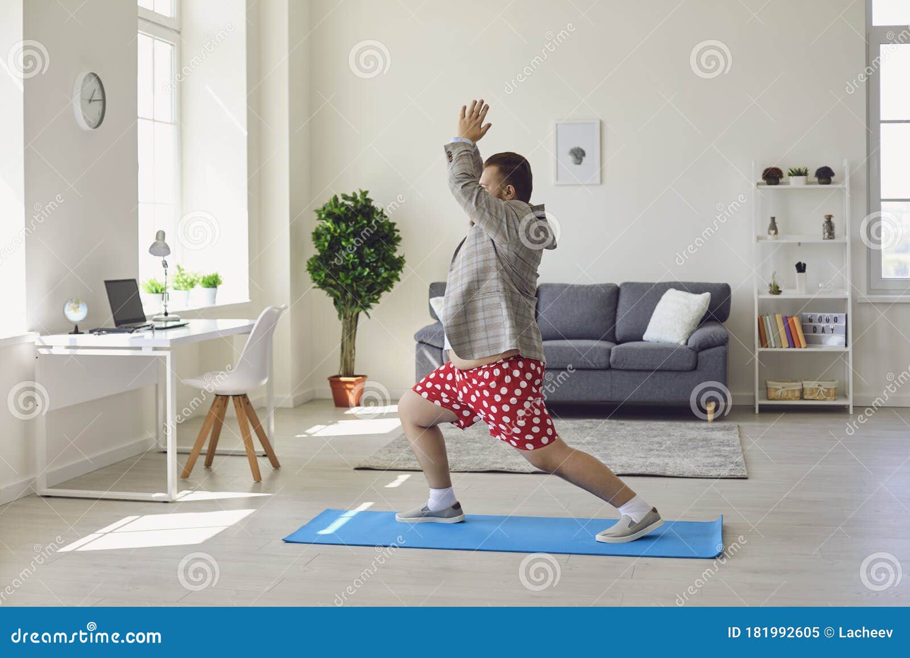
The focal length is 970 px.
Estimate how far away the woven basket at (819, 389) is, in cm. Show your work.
Edge pixels: (802, 390), (837, 391)
Actual size ≈ 23.2 cm
Size in the image = √((837 − 802)² + (391 − 390)²) = 35 px
Distance from the camera = focal length × actual size / size in the image = 970 × 23.2 / 35 = 643.0 cm
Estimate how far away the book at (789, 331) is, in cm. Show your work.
Edge pixels: (784, 316), (792, 347)
Actual size ≈ 21.5 cm
Size in the image = √((792 − 784)² + (347 − 316)²) = 32 px
Distance from the camera = focal length × actual size / size in the image = 970 × 21.5 / 32 = 651.7 cm
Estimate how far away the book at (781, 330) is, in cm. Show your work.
Edge pixels: (779, 313), (786, 347)
Actual size ≈ 23.1 cm
Size in the image = √((786 − 779)² + (347 − 313)²) = 35 px
Distance from the camera = focal length × actual size / size in the image = 970 × 23.1 / 35 = 640.2 cm
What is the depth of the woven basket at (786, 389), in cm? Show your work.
Edge pixels: (765, 390), (802, 391)
Actual size ≈ 24.1 cm
Size in the image = √((802 − 765)² + (391 − 390)²) = 37 px
Distance from the camera = focal length × actual size / size in the image = 970 × 24.1 / 37 = 631.8 cm
